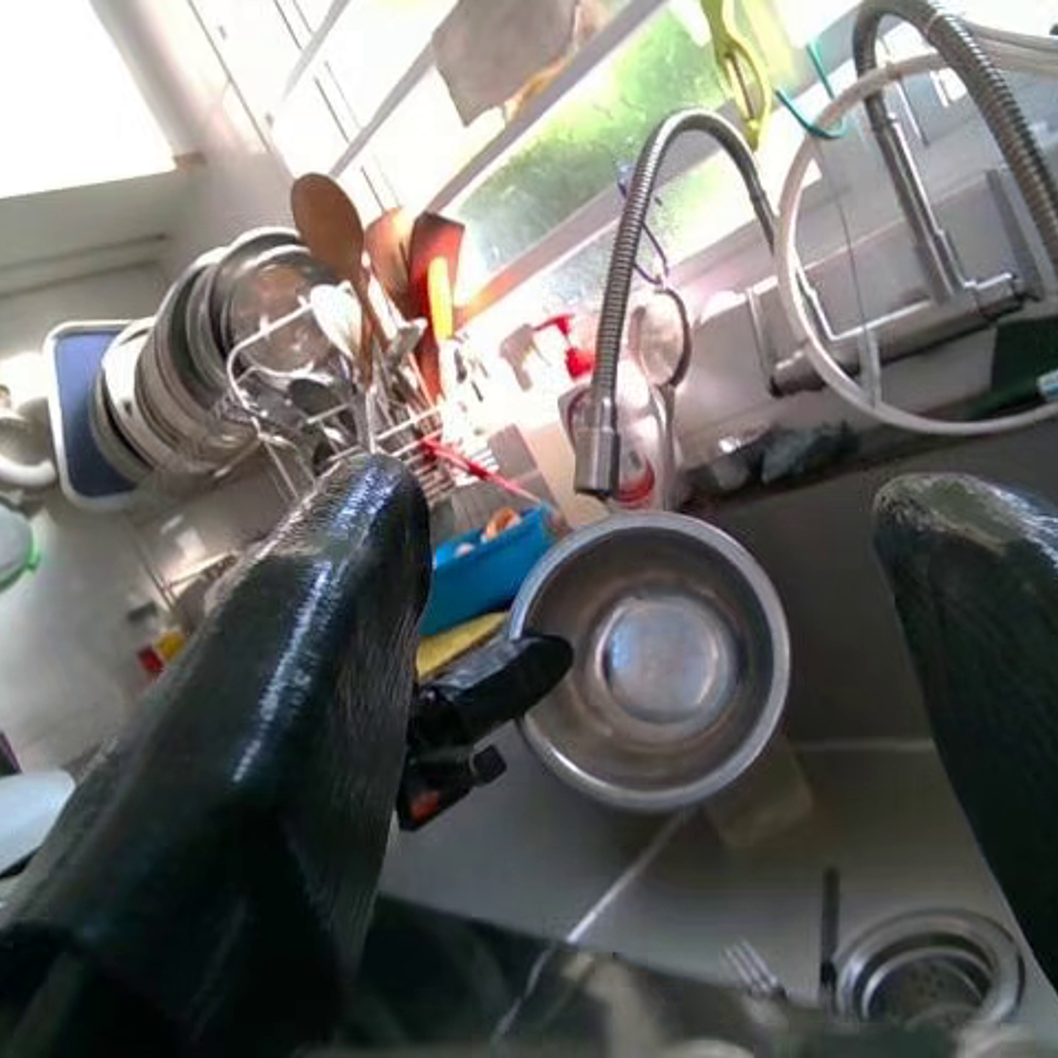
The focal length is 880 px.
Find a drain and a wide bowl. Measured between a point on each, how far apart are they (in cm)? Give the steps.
Drain: pixel (929, 968), depth ≈ 45.5 cm
Wide bowl: pixel (668, 704), depth ≈ 40.4 cm
Offset across the image ≈ 20.5 cm
Depth offset = 45.5 − 40.4 = 5.1 cm
Straight-line distance = √(offset across the image² + depth offset²) = √(20.5² + 5.1²) = 21.1 cm
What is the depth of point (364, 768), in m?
0.072
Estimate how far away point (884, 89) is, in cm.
50.9
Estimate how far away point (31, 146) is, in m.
1.031
